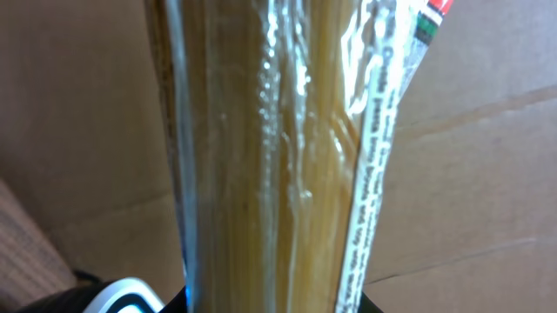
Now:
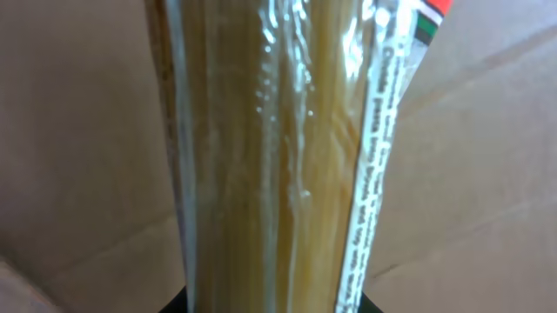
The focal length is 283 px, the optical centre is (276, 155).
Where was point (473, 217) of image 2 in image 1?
[482, 241]
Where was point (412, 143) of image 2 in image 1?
[441, 158]
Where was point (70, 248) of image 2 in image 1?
[83, 202]
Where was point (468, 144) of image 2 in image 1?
[494, 170]
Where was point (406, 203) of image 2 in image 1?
[421, 215]
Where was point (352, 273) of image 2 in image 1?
on the gripper
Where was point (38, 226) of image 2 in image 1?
[56, 174]
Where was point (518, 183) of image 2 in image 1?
[532, 216]
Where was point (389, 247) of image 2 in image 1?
[395, 255]
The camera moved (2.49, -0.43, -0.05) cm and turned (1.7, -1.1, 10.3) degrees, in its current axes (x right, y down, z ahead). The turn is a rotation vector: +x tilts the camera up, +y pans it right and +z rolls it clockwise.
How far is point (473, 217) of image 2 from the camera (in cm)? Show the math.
Same point in image 1: (482, 241)
Lens distortion: small
Without the rotation = (482, 241) rotated by (-1.7, 1.1, -10.3) degrees = (505, 212)
Shift in x = 505 − 473 = 32 px
Pixels from centre = 505 − 276 = 229 px
Depth = (focal length × move right − pixels from centre × move ahead) / shift = (283 × 2.49 − 229 × (-0.05)) / 32 = (704.67 − (-11.45)) / 32 = 716.12 / 32 = 22.4 cm
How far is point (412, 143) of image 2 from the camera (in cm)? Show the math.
Same point in image 1: (441, 158)
Lens distortion: small
Without the rotation = (441, 158) rotated by (-1.7, 1.1, -10.3) degrees = (447, 136)
Shift in x = 447 − 412 = 35 px
Pixels from centre = 447 − 276 = 171 px
Depth = (focal length × move right − pixels from centre × move ahead) / shift = (283 × 2.49 − 171 × (-0.05)) / 35 = (704.67 − (-8.55)) / 35 = 713.22 / 35 = 20.4 cm
